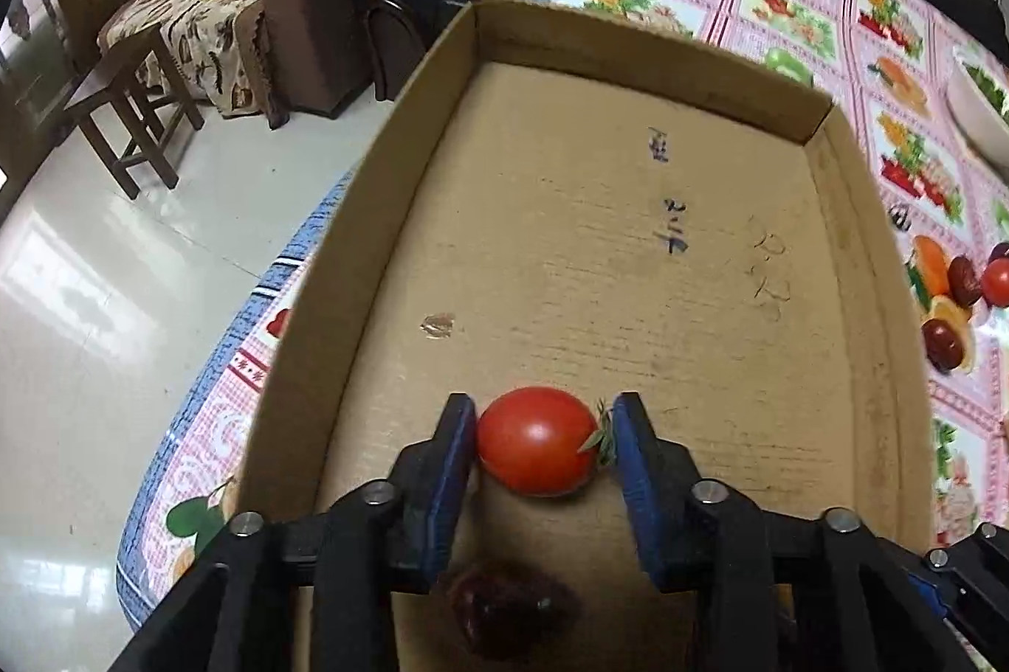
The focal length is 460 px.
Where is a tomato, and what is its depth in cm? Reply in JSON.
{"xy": [540, 441], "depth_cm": 10.1}
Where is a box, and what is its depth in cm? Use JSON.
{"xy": [869, 277], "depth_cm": 16.2}
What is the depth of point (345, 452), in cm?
12.5
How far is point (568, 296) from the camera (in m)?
0.159
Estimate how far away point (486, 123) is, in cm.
19.7
